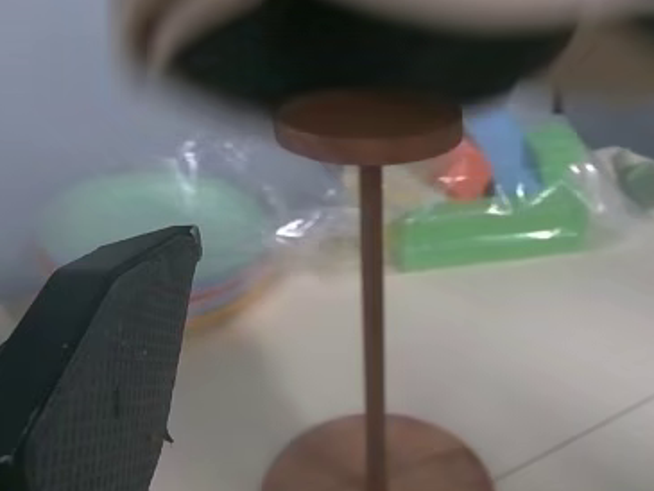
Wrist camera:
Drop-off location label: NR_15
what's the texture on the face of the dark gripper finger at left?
fine grid-like texture

Would the surface at <604, 205> be more than 42 centimeters from the camera in this shot? Reply YES or NO.
YES

Tell me the distance from the viewpoint to the surface at <375, 346>. Measure in cm. Answer in a sentence.
The depth is 37.8 centimeters.

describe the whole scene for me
A copper-brown stand with a round base, thin post and disc top is on a pale surface, with something dark and blurred right above it. A dark gripper finger shows at the left. Behind are colourful items that look wrapped in clear plastic, including a green one on the right and a stack of round pale green things on the left.

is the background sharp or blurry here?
It's blurry, with the items at the back looking soft and smeared.

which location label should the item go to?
It should go to NR_15.

Which is closer to the camera if you compare the hat stand @ <373, 371> and the surface at <104, 425>? Answer in a sentence.
The surface at <104, 425> is in front.

